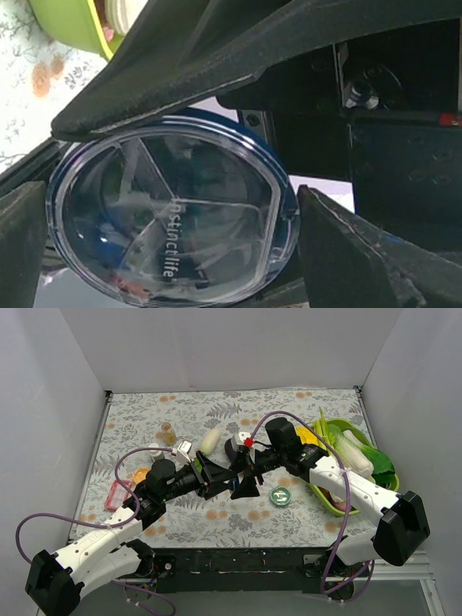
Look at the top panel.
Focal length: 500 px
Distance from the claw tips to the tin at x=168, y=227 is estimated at 0.9 centimetres.
